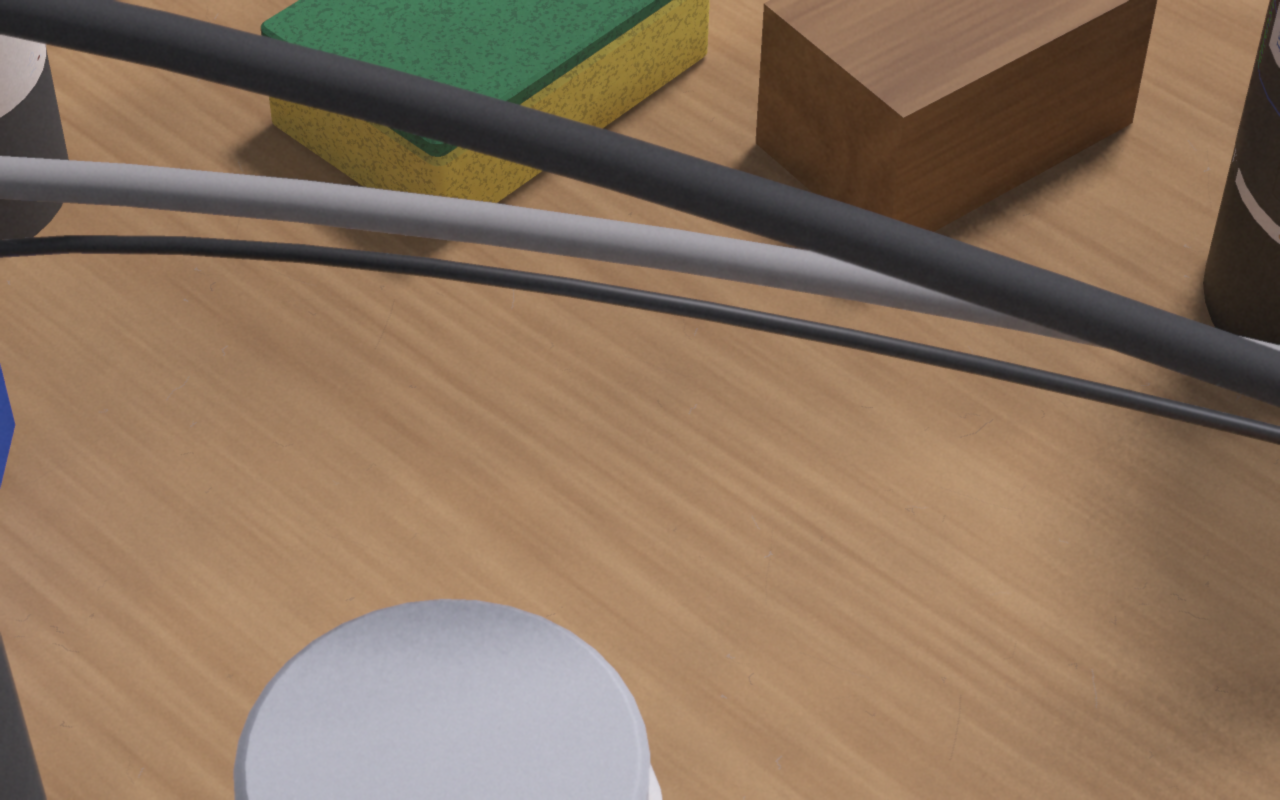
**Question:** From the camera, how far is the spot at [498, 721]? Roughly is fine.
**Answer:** about 40 cm

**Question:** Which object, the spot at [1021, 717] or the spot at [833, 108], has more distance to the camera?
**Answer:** the spot at [833, 108]

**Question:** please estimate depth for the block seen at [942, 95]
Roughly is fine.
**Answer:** about 61 cm

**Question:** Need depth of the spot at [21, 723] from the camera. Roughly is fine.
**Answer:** about 32 cm

